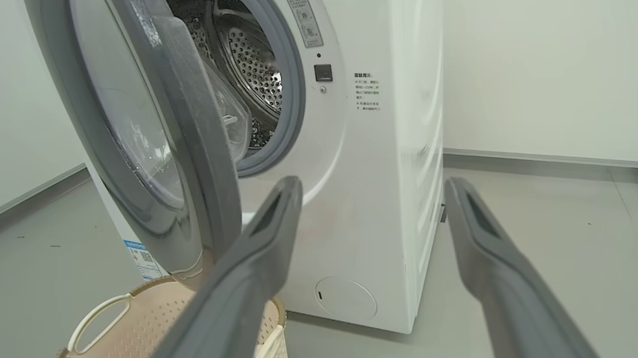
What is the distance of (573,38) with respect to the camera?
0.766 metres

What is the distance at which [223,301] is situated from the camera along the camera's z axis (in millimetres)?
74

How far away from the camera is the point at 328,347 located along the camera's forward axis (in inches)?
24.58

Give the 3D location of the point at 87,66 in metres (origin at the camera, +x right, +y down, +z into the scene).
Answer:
(-0.329, -0.161, 0.561)

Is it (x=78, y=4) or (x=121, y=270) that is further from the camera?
(x=121, y=270)

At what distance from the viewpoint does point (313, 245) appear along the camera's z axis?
566 millimetres

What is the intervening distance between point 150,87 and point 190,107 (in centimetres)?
2.9

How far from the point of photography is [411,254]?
54.1 centimetres

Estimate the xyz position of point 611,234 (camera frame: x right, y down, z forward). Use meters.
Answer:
(0.644, 0.124, 0.740)

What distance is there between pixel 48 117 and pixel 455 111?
1.215 metres

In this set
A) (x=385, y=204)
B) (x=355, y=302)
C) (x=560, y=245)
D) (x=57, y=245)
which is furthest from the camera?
(x=57, y=245)

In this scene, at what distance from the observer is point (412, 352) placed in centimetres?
58.6

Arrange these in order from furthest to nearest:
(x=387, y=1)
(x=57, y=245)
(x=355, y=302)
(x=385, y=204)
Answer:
1. (x=57, y=245)
2. (x=355, y=302)
3. (x=385, y=204)
4. (x=387, y=1)

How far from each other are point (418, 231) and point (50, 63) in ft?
1.955

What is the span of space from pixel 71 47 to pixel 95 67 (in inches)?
1.40

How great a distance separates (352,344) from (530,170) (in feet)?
2.526

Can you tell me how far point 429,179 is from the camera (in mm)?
699

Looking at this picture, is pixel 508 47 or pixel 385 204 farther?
pixel 508 47

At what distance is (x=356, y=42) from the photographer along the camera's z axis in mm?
395

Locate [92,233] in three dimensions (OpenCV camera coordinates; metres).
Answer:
(-0.630, 0.153, 1.090)

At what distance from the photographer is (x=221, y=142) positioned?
0.975ft

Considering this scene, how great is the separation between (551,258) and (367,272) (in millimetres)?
439
